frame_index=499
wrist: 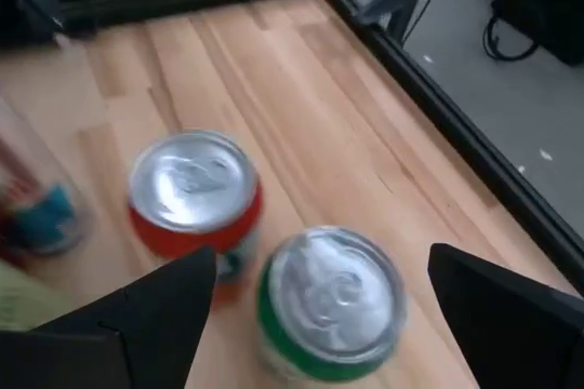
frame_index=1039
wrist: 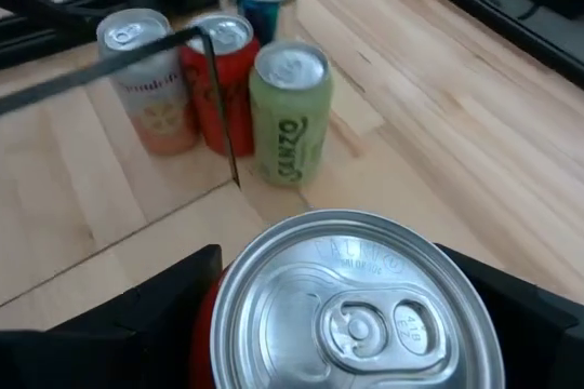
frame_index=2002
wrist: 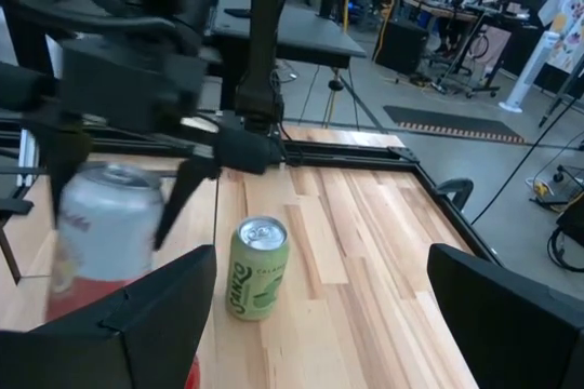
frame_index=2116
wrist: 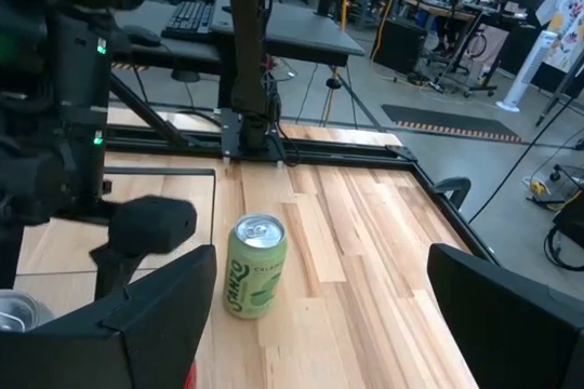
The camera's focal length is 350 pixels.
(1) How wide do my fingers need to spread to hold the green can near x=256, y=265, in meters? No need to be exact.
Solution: 0.06 meters
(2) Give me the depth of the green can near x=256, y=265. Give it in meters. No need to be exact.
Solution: 0.36 meters
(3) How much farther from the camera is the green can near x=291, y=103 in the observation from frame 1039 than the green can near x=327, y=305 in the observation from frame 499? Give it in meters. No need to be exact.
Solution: 0.11 meters
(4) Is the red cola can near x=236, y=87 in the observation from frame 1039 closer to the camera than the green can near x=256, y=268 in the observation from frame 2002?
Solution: yes
